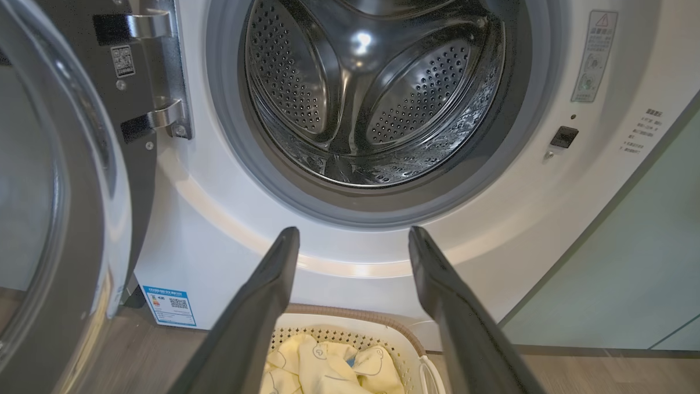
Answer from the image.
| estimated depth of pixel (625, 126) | 0.254 meters |
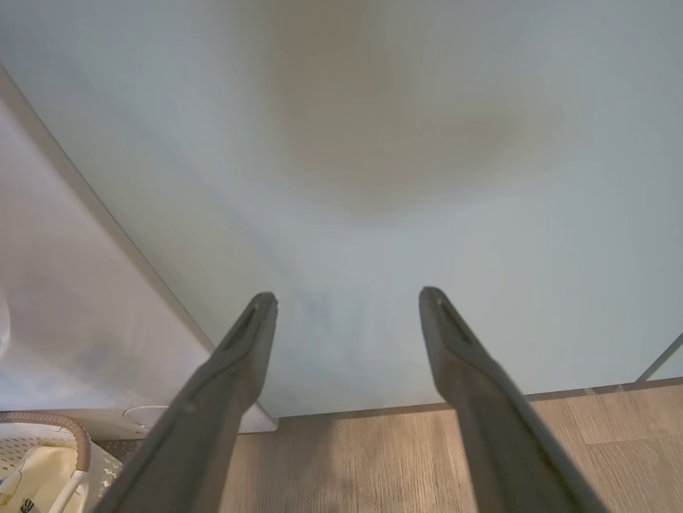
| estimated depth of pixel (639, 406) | 0.412 meters |
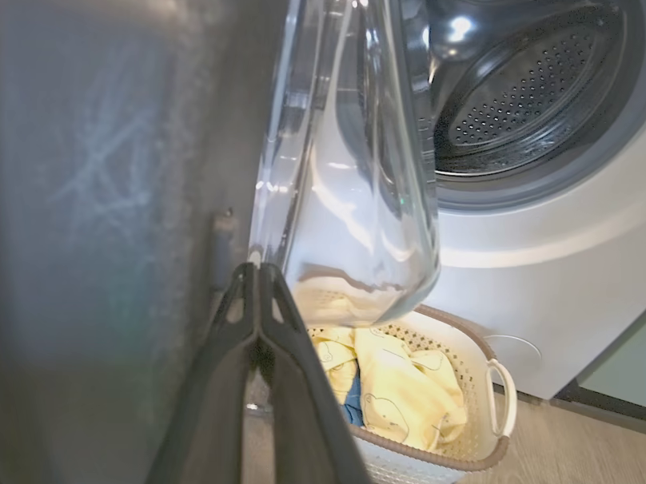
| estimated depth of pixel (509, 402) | 0.498 meters |
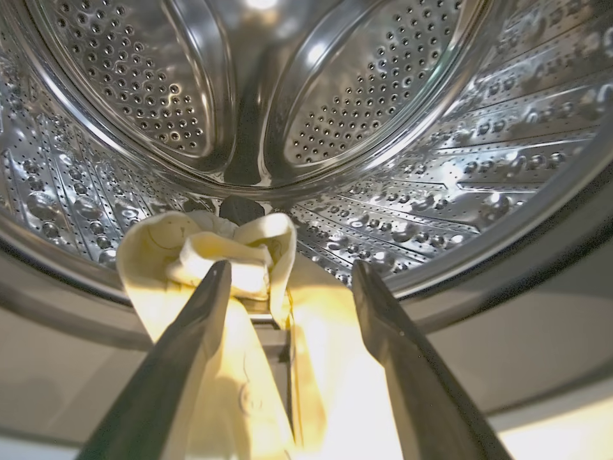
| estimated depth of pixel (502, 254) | 0.172 meters |
